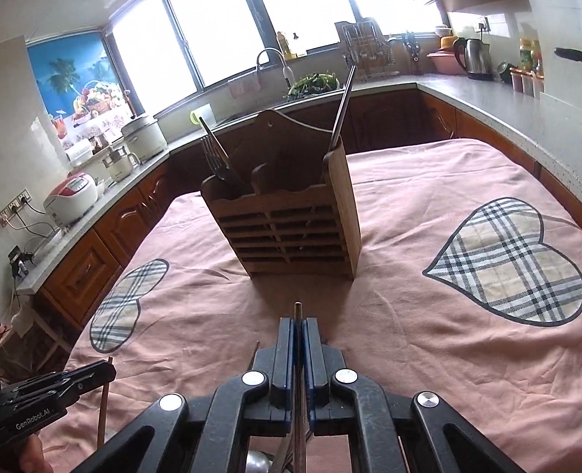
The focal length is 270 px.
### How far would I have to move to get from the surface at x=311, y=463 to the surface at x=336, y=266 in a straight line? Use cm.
19.9

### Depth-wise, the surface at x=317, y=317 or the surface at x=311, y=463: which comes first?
surface at x=311, y=463

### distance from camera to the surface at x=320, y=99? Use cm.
116.3

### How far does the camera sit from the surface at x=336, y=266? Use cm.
28.7

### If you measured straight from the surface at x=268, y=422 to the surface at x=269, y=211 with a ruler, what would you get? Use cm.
21.8

